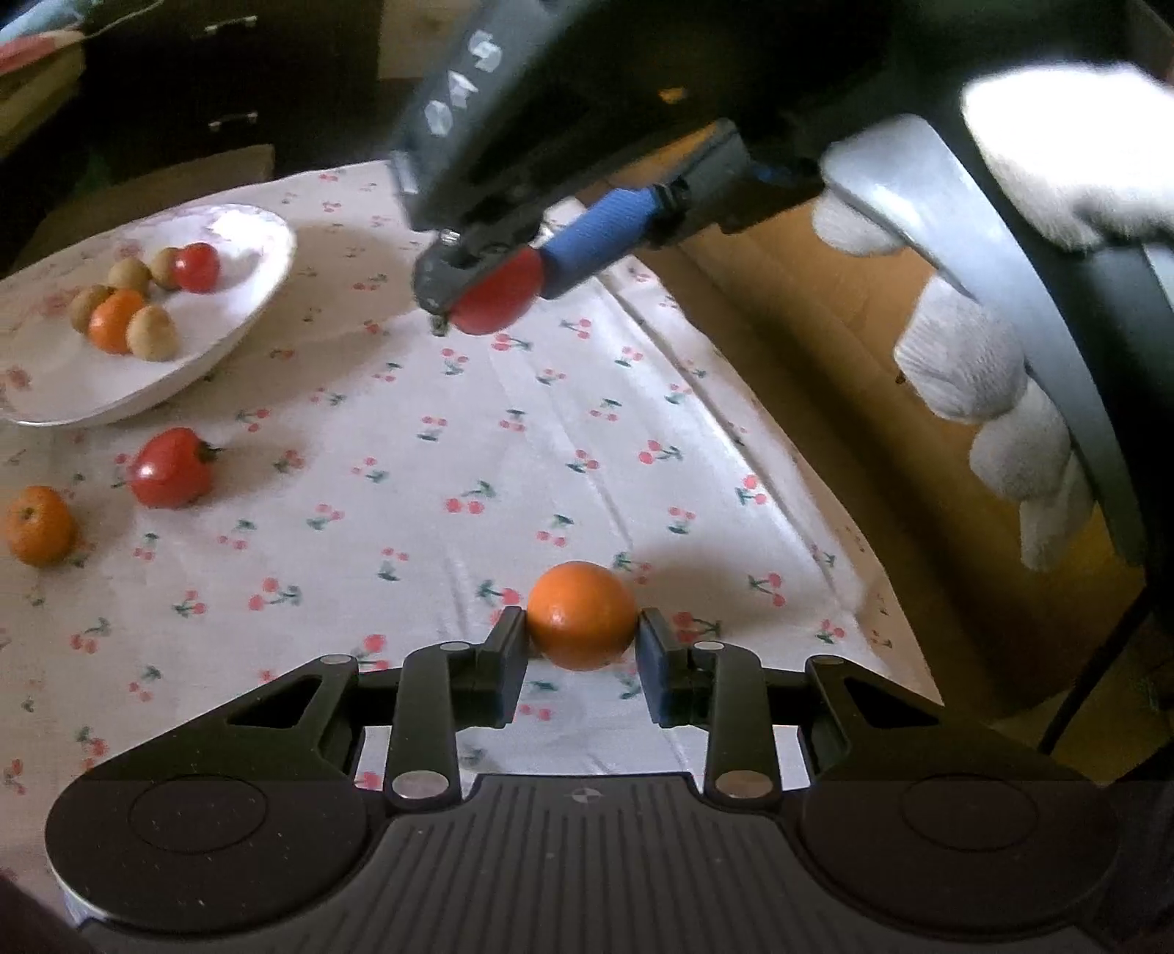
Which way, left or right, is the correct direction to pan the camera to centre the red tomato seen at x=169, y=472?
Left.
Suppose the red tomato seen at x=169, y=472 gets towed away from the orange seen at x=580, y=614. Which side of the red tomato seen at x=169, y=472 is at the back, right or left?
Right.
